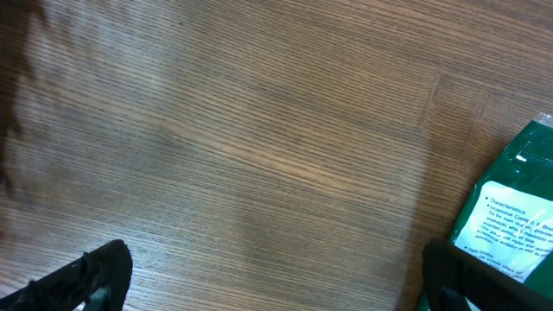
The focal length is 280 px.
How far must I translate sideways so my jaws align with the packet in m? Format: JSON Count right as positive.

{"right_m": 0.150}

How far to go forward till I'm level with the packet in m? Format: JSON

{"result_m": 0.072}

